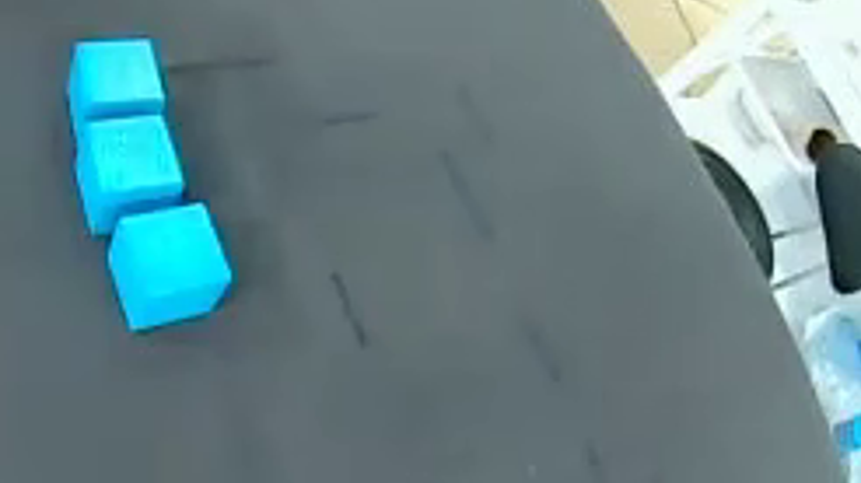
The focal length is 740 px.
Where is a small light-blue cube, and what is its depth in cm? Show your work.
Position in the image: (173, 271)
Endpoints: (117, 279), (221, 249)
Apparent size = √((221 − 117)² + (279 − 249)²) = 108 px
Actual size ≈ 3.6 cm
Distance = focal length × actual size / apparent size = 740 × 3.6 / 108 = 24.7 cm
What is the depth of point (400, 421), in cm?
27.6
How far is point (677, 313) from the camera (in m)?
0.37
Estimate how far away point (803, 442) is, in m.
0.37
